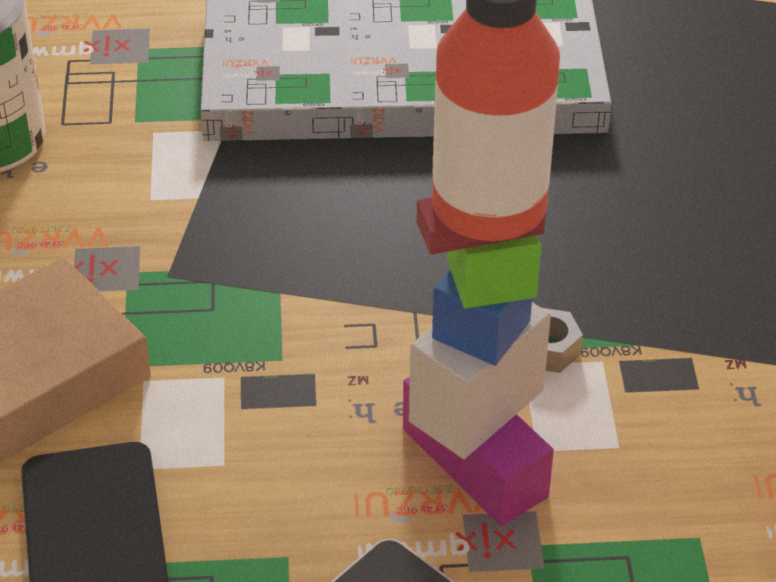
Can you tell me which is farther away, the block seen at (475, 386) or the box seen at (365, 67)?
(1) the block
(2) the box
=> 2
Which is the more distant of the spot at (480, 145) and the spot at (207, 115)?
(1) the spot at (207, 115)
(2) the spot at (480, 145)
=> 1
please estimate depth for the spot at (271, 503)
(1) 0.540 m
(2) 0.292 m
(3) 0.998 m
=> 3
